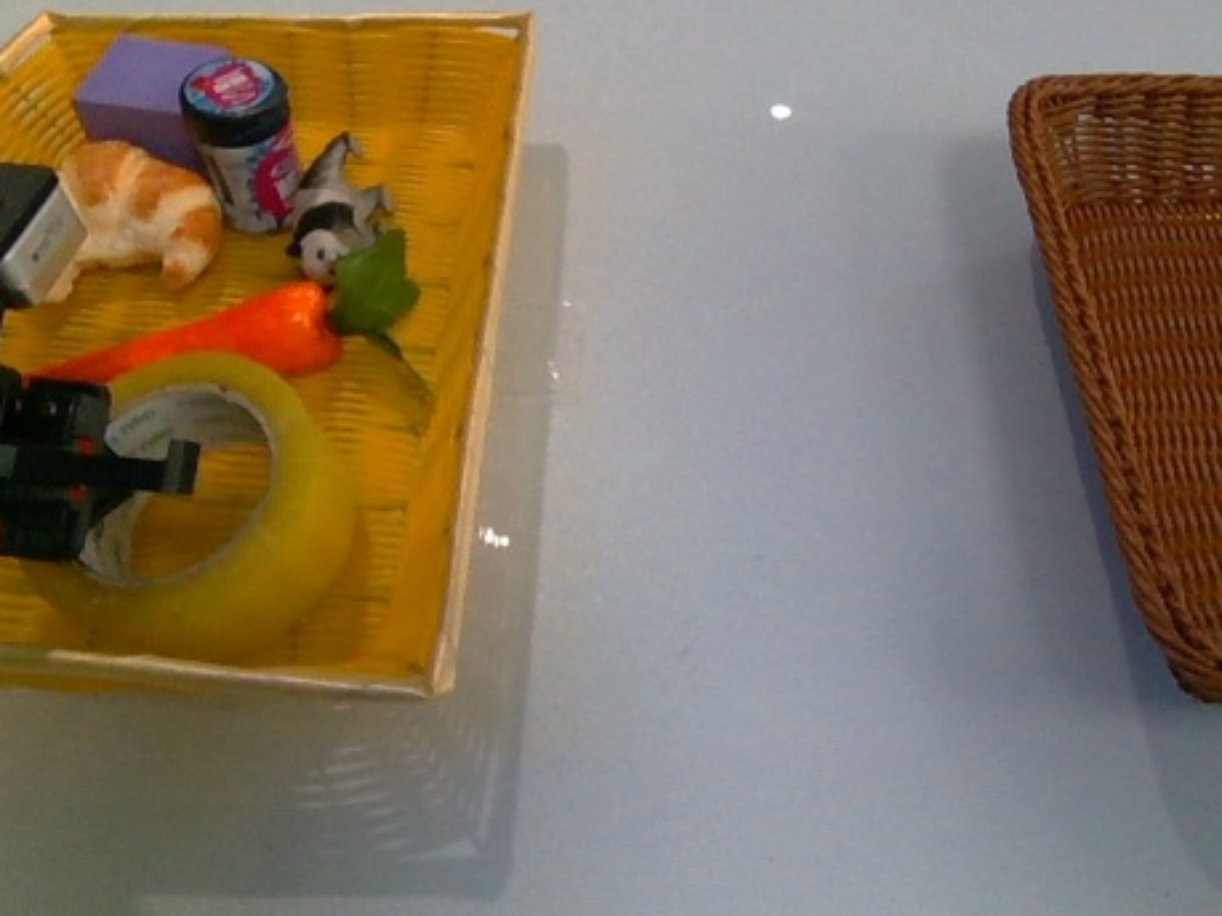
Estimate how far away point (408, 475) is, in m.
0.46
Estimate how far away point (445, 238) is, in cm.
55.5
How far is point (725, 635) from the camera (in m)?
0.43
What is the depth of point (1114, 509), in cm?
38.7
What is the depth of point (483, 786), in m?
0.39
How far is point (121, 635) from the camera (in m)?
0.38
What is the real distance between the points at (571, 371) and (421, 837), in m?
0.23
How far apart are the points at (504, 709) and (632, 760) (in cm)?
6.2
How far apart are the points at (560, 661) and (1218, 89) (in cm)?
45.4
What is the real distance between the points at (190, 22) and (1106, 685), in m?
0.61
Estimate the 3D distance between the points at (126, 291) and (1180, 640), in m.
0.51
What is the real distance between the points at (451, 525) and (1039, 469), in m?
0.27
